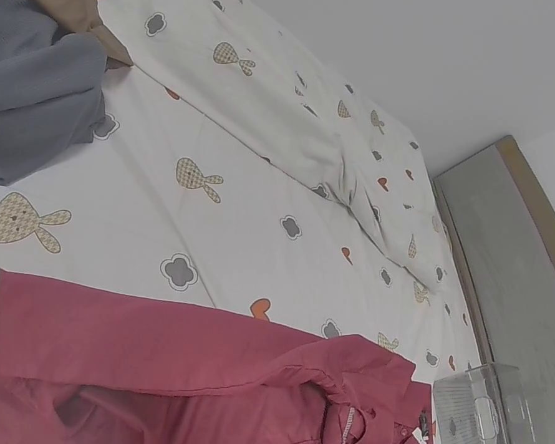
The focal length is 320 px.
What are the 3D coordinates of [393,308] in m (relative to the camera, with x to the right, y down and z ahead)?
(0.255, 0.184, 0.663)

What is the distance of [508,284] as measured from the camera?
0.95 metres

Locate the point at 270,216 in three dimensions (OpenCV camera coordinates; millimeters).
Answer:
(-12, -10, 554)

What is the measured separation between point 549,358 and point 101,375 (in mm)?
1141

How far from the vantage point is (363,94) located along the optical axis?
1075 millimetres

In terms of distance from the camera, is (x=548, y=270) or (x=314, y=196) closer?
(x=314, y=196)

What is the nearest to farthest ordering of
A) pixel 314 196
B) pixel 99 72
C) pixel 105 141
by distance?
1. pixel 99 72
2. pixel 105 141
3. pixel 314 196

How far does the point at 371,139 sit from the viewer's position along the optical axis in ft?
3.19

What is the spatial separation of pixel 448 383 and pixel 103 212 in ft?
2.31

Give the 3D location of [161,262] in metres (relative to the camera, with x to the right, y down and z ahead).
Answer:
(-0.138, 0.044, 0.378)

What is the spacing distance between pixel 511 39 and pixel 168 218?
1.20 meters

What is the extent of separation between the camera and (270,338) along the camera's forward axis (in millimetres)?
372

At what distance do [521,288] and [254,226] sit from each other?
0.97 m

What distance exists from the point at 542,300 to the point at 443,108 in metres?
0.79

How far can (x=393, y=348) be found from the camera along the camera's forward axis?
587 mm

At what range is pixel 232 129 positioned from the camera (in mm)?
605

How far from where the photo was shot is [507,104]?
1.11 m

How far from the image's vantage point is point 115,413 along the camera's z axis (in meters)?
0.24

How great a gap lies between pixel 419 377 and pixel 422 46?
998 millimetres

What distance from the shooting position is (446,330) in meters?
0.80

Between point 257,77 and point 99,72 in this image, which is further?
point 257,77

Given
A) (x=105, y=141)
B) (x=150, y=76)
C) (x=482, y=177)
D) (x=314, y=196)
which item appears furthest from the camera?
(x=482, y=177)

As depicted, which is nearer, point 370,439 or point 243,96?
point 370,439
